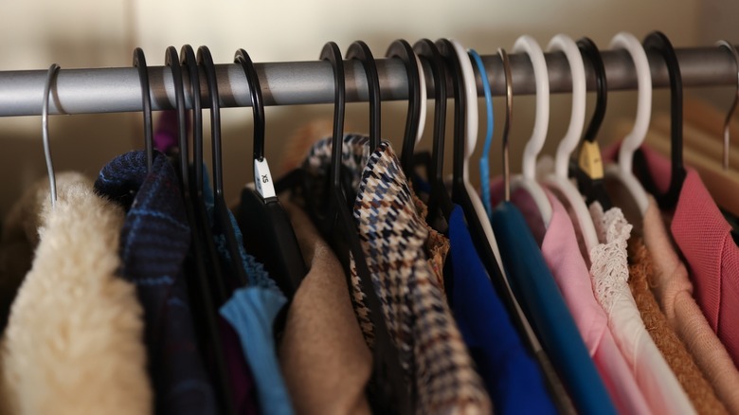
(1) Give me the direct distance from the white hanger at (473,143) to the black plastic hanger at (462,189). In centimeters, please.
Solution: 3.1
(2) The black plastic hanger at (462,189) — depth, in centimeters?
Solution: 68.0
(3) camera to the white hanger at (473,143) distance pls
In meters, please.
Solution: 0.684
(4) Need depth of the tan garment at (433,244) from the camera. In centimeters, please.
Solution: 63.3
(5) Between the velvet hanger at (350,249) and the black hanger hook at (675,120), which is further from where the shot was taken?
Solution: black hanger hook
